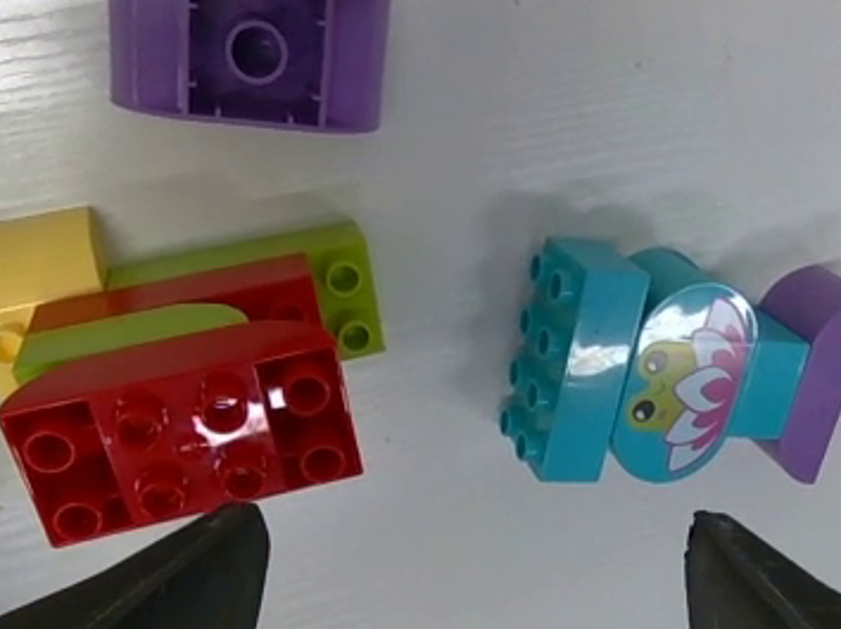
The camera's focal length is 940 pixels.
Increasing the gripper's distance from the purple lego at pixel (x=816, y=300) requires a lateral move to the left.
For the single-stud purple brick at pixel (x=212, y=43) versus the purple lego at pixel (x=816, y=300) in the camera frame, the vertical direction is up.
In this photo, the way the single-stud purple brick at pixel (x=212, y=43) must go, left or right, to reach the yellow brick at pixel (x=13, y=264) is left.
Vertical direction in the photo, the yellow brick at pixel (x=13, y=264) to the single-stud purple brick at pixel (x=212, y=43): up.
